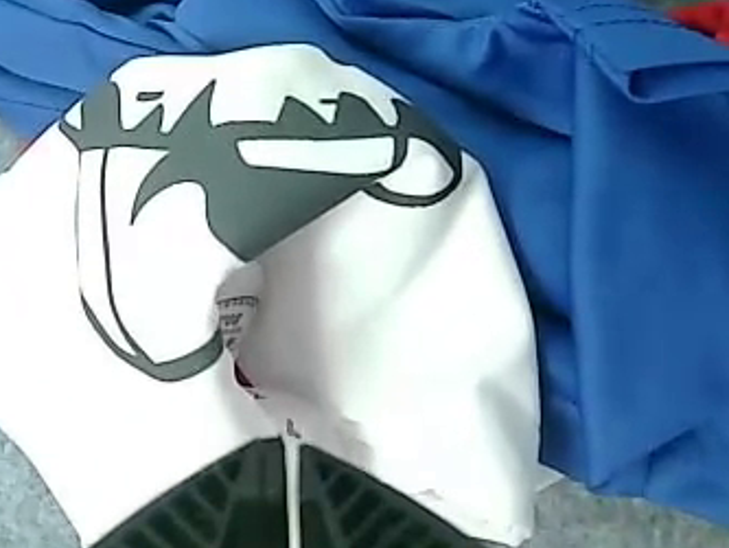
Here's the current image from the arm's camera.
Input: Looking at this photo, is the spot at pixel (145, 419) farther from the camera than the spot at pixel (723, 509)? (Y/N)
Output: N.
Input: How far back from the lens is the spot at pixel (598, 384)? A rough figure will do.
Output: About 9 in.
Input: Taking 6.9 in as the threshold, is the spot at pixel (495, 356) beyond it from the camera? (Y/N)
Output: Y.
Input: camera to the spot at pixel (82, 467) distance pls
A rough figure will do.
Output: About 10 in.
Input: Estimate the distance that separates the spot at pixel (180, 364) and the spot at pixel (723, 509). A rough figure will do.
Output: About 6 in.
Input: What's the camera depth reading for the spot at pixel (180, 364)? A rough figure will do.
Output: About 8 in.
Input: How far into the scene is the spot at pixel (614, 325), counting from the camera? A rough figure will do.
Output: About 9 in.
